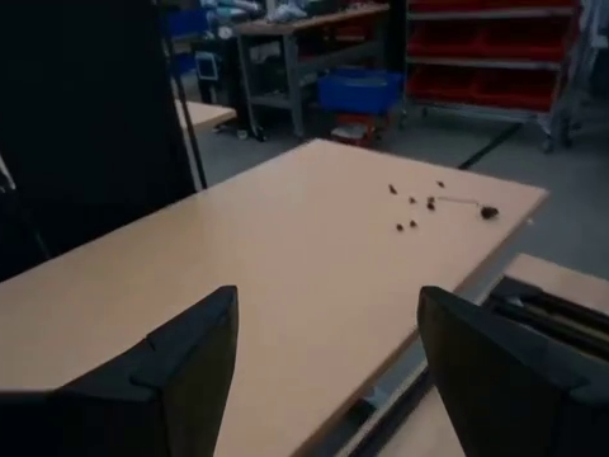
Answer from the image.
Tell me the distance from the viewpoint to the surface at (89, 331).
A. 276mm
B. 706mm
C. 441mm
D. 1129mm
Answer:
B.
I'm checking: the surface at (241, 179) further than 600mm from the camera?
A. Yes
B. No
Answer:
A.
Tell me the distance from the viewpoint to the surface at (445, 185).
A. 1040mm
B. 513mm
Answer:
A.
